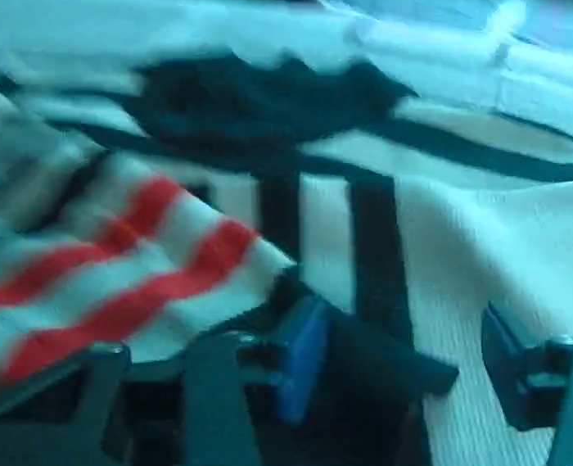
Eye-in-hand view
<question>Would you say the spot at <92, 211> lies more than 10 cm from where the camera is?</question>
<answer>Yes</answer>
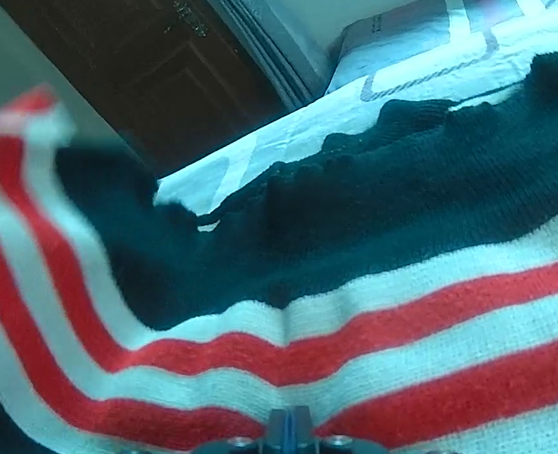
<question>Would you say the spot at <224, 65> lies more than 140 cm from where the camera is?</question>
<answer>Yes</answer>
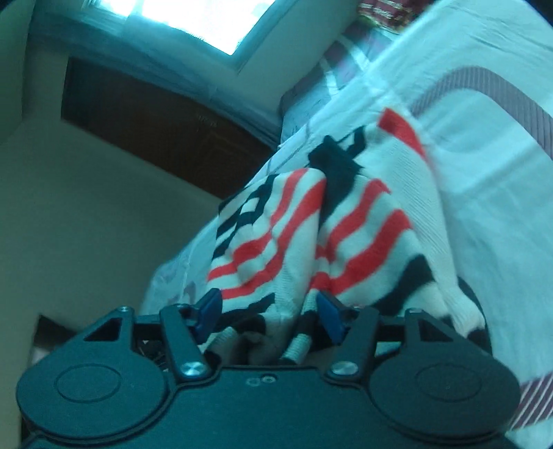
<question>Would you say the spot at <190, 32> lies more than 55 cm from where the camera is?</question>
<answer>Yes</answer>
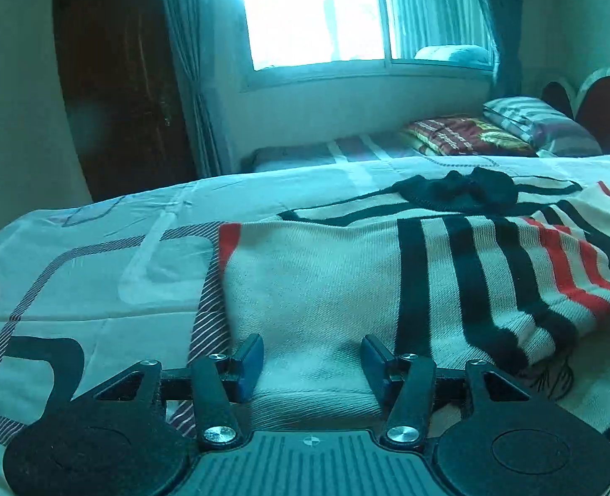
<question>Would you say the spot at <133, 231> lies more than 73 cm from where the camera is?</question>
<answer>No</answer>
